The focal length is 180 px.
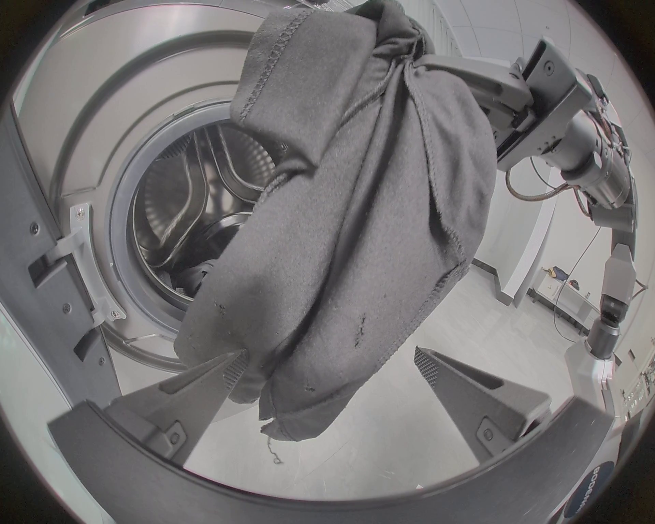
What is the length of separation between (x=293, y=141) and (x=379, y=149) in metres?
0.038

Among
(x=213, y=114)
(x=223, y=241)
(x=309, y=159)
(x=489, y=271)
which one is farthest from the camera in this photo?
(x=489, y=271)

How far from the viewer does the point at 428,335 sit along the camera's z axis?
0.765 metres

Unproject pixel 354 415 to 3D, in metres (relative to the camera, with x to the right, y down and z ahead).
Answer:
(0.082, 0.451, 0.415)

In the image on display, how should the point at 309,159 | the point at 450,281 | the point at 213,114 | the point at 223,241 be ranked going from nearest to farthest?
the point at 309,159
the point at 450,281
the point at 213,114
the point at 223,241

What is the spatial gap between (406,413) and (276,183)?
68.2cm

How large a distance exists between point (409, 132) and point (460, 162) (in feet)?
0.112

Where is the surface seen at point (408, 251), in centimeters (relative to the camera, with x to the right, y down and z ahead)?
(3.6, -0.4, 7.5)

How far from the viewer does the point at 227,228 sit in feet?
1.462

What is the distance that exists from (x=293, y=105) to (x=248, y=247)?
65 mm

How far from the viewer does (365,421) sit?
396mm

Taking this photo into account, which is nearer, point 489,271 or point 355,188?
point 355,188

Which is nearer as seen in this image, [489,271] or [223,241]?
[223,241]

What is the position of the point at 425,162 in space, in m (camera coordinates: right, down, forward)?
(0.046, -0.047, 0.070)

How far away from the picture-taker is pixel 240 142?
367 millimetres

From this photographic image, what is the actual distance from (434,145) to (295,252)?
0.277 feet

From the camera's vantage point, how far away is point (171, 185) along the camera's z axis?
30.0 centimetres

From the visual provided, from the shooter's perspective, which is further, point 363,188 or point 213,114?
point 213,114

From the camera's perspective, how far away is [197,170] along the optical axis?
32.2 cm

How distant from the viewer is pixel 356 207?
75 millimetres

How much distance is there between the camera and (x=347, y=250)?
0.076 meters

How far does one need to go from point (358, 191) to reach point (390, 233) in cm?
2.3

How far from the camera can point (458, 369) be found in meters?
0.060
